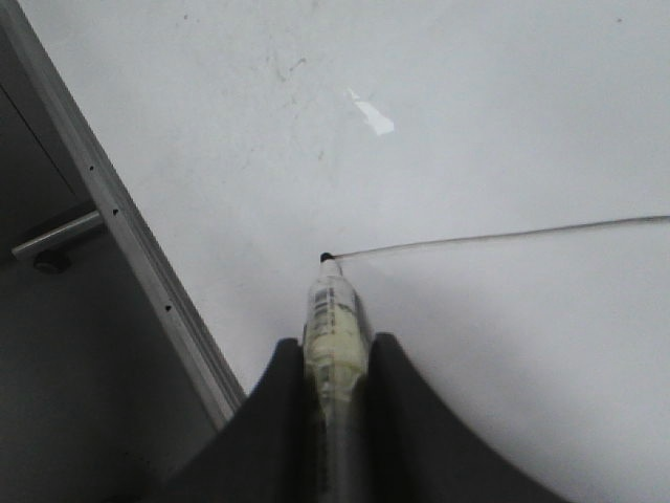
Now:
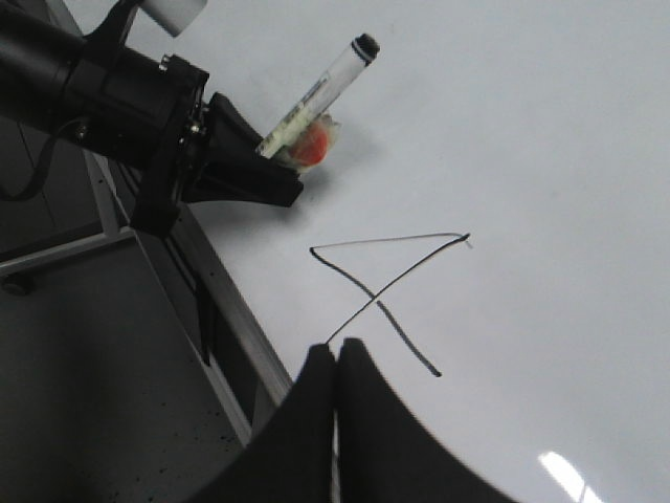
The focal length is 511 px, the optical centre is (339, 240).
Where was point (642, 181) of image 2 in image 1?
out of view
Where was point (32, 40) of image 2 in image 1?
moved
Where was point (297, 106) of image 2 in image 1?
moved
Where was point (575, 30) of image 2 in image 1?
out of view
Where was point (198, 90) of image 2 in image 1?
moved
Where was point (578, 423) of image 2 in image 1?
out of view
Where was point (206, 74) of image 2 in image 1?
moved
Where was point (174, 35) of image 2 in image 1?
moved
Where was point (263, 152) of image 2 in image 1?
moved
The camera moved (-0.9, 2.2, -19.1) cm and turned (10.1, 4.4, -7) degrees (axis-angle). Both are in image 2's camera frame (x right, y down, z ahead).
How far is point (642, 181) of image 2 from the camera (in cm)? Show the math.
In image 1: out of view, so can't triangulate
Estimated depth ≈ 28.2 cm
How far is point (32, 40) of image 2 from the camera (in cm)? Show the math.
In image 1: it moved, so can't triangulate
Estimated depth ≈ 25.8 cm
